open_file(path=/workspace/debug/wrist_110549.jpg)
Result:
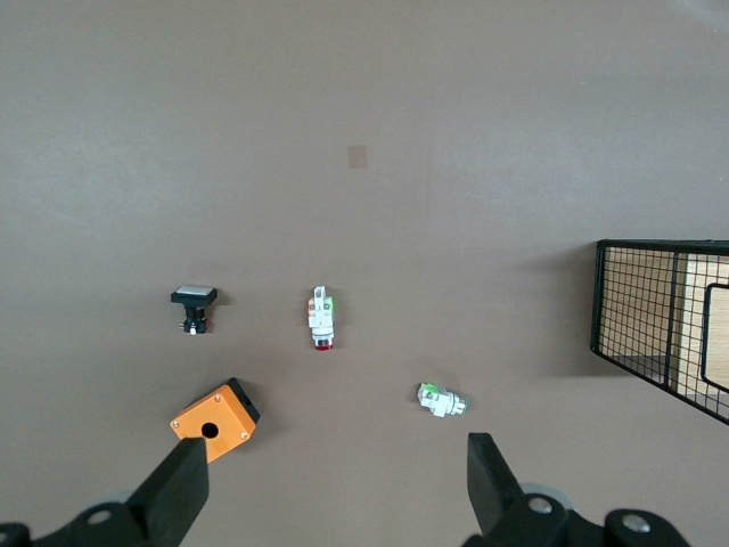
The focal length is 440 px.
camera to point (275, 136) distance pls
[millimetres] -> 571 mm
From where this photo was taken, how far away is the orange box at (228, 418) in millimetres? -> 551 mm
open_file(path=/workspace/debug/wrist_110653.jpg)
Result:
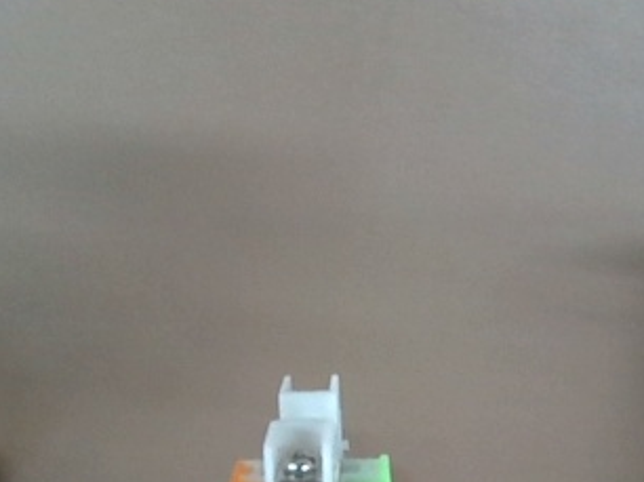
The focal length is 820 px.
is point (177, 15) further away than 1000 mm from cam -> no
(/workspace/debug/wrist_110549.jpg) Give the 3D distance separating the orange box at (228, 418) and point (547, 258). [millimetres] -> 468 mm
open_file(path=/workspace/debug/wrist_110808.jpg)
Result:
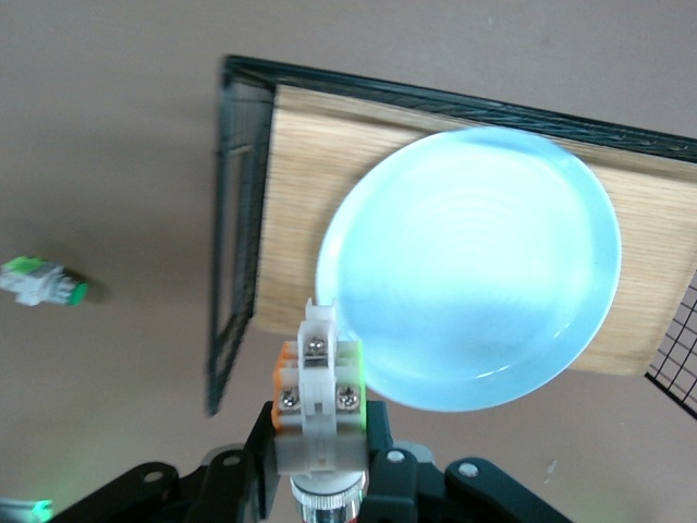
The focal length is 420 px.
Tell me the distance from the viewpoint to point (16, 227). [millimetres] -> 407 mm
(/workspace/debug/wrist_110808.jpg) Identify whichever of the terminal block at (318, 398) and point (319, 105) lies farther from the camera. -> point (319, 105)
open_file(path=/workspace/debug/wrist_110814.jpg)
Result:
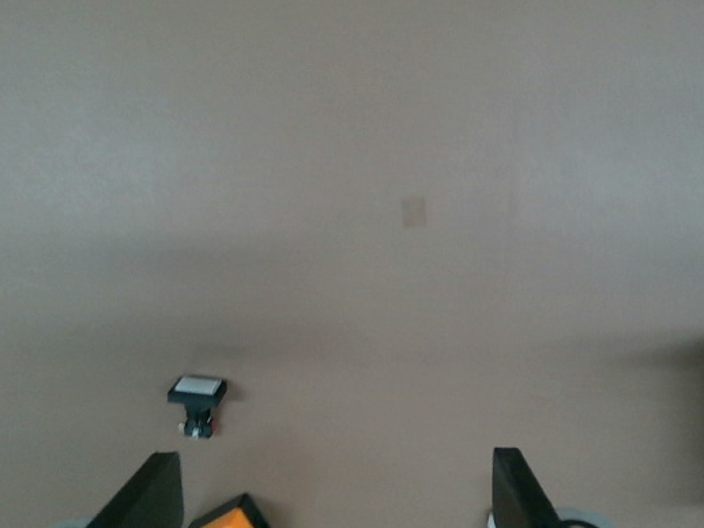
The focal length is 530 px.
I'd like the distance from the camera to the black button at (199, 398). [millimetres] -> 523 mm
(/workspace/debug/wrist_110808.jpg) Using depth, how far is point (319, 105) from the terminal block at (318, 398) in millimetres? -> 163 mm
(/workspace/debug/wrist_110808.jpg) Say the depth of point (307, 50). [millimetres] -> 364 mm
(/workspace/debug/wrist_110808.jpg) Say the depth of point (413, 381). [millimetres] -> 292 mm
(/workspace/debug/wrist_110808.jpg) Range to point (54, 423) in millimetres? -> 495 mm
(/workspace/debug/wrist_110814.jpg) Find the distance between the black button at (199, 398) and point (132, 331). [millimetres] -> 103 mm
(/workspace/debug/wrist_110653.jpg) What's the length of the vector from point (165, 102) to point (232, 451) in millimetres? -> 215 mm
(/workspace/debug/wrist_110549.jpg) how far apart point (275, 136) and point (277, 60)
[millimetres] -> 93 mm
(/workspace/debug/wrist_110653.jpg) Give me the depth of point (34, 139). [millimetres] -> 478 mm
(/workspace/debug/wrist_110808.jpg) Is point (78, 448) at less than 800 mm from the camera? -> yes
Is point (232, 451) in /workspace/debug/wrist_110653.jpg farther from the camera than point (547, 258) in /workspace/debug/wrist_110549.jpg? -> no
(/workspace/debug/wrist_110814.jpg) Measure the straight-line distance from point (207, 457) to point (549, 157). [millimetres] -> 465 mm
